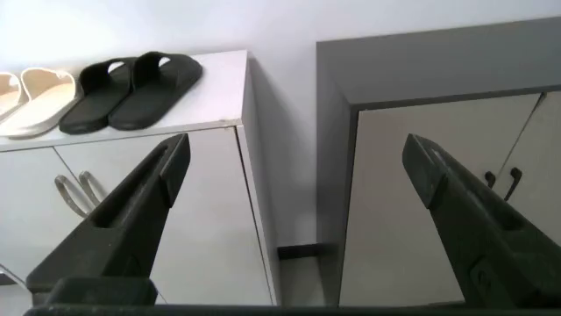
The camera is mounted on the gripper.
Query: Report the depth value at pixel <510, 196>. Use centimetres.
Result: It's roughly 53.3 cm from the lens.
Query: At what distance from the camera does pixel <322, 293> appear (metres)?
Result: It's about 0.851 m away.
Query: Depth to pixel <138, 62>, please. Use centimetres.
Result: That's 43.7 cm.
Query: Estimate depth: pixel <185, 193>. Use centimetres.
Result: Pixel <185, 193> sits about 44.0 cm away.
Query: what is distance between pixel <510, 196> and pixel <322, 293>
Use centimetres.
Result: About 55.3 cm.
